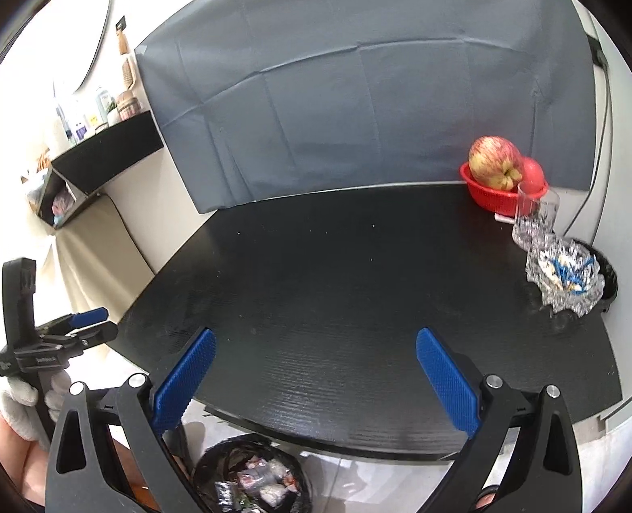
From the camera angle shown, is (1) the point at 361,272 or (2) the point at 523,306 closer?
(2) the point at 523,306

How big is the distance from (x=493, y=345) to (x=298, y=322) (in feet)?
0.727

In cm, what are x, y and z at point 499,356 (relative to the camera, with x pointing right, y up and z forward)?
(17.7, -9.5, 17.7)

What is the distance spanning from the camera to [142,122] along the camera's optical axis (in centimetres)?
50.5

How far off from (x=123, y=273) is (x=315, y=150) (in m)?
0.969

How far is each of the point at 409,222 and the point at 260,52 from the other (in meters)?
0.459

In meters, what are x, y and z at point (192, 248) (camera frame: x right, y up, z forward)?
(-0.291, 0.019, 0.534)

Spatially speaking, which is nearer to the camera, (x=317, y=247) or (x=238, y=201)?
(x=317, y=247)

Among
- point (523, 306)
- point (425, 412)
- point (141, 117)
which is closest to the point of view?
point (425, 412)

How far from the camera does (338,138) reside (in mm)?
477

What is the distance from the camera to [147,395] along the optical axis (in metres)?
0.059

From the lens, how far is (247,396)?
0.218 m

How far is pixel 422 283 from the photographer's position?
282 mm

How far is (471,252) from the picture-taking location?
0.975ft

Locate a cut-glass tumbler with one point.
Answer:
(534,224)

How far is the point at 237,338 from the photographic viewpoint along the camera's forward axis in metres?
0.286

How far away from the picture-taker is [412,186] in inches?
19.61

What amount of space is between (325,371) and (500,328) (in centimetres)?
18.9
